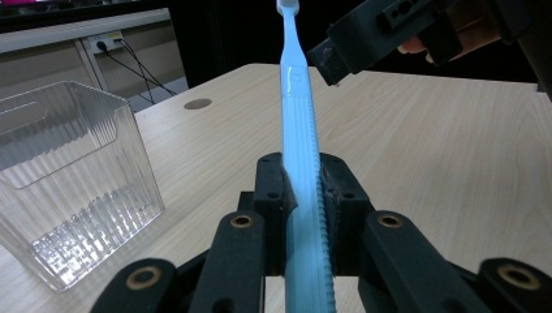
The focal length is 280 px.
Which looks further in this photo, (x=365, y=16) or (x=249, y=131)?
(x=249, y=131)

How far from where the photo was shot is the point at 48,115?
24.0 cm

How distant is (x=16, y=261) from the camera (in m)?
0.229

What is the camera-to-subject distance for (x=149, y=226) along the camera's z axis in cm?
24.6

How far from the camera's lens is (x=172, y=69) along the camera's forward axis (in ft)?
5.890

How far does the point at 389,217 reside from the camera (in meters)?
0.068

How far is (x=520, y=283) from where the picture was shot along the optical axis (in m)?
0.051

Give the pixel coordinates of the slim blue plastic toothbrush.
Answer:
[298,131]

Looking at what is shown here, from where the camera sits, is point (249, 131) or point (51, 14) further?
point (51, 14)

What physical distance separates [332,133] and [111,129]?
240 millimetres

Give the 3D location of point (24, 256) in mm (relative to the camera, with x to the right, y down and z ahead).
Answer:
(-156, 62, 174)

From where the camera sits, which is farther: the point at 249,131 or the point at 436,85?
the point at 436,85

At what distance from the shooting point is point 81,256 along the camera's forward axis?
0.203 metres

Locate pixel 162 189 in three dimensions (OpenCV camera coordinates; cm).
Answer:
(-11.7, 3.4, 29.0)

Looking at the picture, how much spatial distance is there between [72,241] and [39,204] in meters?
0.038

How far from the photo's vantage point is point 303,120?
0.310 ft

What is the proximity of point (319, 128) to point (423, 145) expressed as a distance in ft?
0.405

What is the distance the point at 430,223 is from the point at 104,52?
1710mm
